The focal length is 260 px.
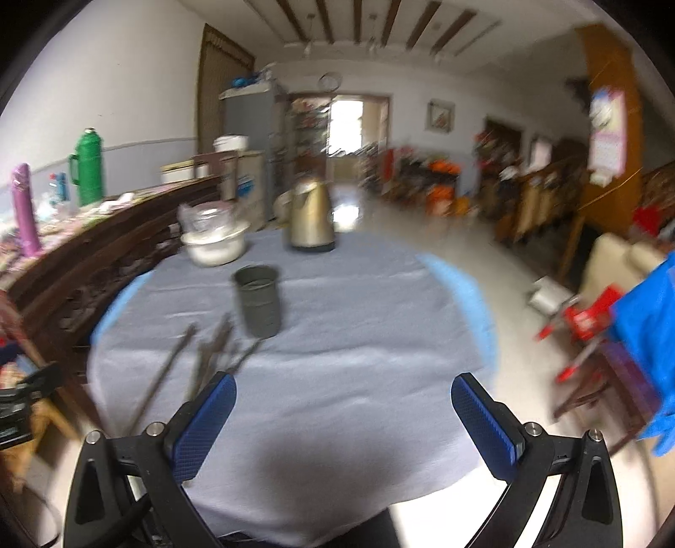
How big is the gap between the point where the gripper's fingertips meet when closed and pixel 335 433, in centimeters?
19.9

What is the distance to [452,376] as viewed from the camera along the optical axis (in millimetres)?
357

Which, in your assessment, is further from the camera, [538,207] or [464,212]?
[464,212]

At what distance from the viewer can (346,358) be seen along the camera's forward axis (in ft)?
1.28

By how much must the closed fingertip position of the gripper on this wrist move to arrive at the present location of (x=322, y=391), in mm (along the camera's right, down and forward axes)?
(-27, 91, 207)

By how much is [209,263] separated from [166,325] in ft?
0.86

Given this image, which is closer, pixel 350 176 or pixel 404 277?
pixel 404 277

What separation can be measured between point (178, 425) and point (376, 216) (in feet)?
12.05

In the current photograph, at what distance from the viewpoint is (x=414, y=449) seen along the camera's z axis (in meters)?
0.26

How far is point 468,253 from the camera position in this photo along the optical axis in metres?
2.56

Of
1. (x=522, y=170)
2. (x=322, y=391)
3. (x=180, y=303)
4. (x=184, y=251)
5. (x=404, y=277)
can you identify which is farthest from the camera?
(x=522, y=170)

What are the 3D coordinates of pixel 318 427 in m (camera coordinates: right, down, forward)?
(-0.028, 0.158, 0.288)

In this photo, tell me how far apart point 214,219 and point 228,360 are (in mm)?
397

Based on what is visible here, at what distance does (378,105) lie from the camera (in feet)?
12.52

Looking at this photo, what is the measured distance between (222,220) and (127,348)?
391 mm

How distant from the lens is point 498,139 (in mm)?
3777

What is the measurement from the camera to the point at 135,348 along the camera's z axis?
35.5 centimetres

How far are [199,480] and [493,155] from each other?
229.78 inches

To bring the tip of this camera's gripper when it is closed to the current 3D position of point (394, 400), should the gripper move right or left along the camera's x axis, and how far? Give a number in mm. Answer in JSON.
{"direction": "right", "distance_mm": 70}

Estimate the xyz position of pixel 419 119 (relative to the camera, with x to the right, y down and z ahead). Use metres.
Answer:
(1.442, -3.276, 3.783)

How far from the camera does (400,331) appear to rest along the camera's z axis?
0.45m

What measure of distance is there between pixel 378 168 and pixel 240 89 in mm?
2973

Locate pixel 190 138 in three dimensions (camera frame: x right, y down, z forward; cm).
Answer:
(-150.7, -159.3, 190.2)

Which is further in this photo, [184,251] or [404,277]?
[184,251]

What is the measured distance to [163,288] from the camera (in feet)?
1.74

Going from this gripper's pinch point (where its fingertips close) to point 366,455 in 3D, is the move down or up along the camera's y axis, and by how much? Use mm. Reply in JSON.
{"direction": "down", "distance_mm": 145}

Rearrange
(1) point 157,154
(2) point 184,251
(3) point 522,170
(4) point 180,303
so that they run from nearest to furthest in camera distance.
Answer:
1. (4) point 180,303
2. (2) point 184,251
3. (1) point 157,154
4. (3) point 522,170
